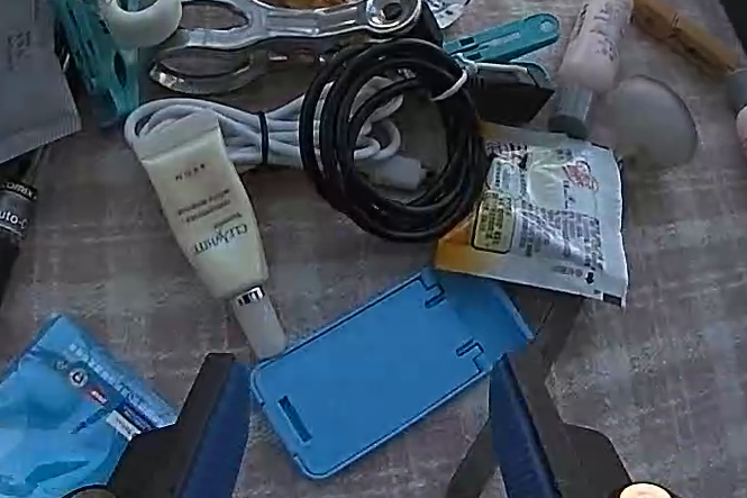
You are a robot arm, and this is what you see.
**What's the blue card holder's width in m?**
0.035 m

